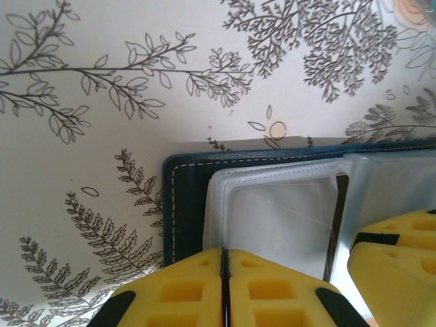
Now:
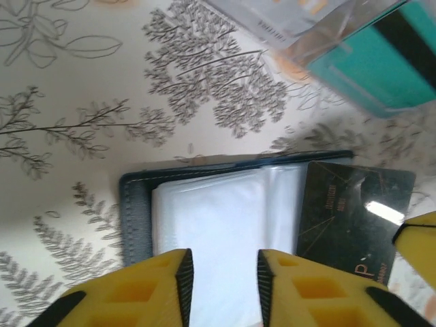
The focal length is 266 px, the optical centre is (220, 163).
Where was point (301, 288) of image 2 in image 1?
on the gripper
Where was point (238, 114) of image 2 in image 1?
[332, 69]
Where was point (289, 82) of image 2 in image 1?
[402, 27]
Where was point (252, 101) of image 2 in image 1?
[352, 51]
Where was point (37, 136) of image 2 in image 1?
[70, 80]
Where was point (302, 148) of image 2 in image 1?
[400, 122]
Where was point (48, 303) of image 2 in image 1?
[84, 301]
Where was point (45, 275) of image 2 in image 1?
[80, 268]
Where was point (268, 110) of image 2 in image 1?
[370, 65]
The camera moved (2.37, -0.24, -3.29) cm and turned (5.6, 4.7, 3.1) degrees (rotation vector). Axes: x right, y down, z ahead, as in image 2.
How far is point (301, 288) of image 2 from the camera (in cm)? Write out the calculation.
In image 1: it moves with the camera, so can't triangulate
Depth ≈ 6.9 cm
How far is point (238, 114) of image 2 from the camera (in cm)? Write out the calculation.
In image 1: (332, 69)
Lens distortion: small
Without the rotation = (332, 69) rotated by (-5.6, -4.7, -3.1) degrees = (300, 95)
Disparity in x = 300 - 238 = 62 px
Pixels from centre = 300 - 220 = 80 px
Depth = (focal length * move right - pixels from centre * move ahead) / disparity = (266 * 2.37 - 80 * (-3.29)) / 62 = (630.42 - (-263.2)) / 62 = 893.62 / 62 = 14.4 cm
